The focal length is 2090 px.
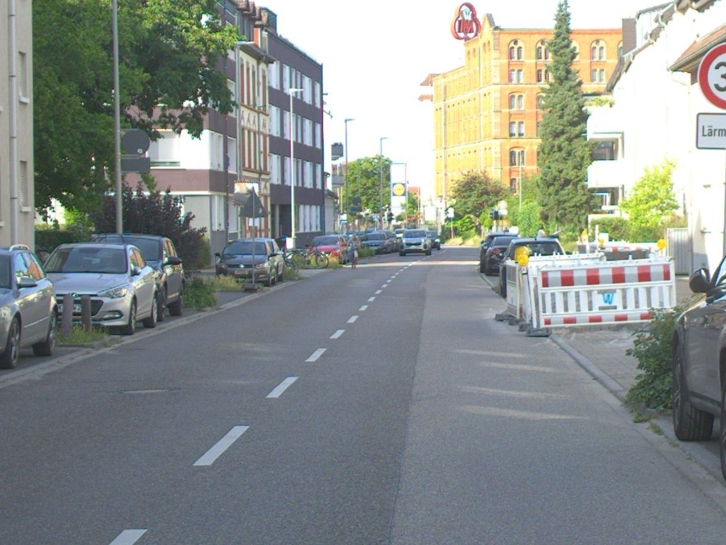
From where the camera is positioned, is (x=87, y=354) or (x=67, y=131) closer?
(x=87, y=354)

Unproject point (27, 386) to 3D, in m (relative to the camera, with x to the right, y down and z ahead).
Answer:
(-3.41, 1.16, 21.36)

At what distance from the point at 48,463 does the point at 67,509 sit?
2.44m

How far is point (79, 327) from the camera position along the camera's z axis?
1184 inches

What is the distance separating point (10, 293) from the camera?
24873 millimetres

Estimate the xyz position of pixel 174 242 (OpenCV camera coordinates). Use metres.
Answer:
(-3.64, -0.58, 40.40)

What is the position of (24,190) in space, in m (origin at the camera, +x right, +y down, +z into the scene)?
(-8.28, -1.99, 51.29)

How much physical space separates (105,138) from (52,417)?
161 feet

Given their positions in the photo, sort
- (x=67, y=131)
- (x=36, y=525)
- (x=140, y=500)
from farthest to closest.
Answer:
1. (x=67, y=131)
2. (x=140, y=500)
3. (x=36, y=525)

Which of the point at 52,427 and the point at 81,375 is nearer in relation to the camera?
the point at 52,427

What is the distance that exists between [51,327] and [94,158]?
1576 inches

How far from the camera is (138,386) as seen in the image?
2105 centimetres

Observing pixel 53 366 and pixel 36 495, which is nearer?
pixel 36 495

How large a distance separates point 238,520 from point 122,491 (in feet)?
5.09

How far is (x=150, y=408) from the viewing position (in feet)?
60.2

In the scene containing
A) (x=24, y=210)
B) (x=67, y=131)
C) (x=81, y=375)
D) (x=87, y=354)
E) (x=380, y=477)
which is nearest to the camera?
(x=380, y=477)

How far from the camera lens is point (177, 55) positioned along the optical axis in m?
76.2

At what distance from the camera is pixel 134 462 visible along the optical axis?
552 inches

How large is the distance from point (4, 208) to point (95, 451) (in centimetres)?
3509

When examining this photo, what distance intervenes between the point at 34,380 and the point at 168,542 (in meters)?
12.5

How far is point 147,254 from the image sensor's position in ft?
113

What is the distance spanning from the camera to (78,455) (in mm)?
14391

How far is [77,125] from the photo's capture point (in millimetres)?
65784
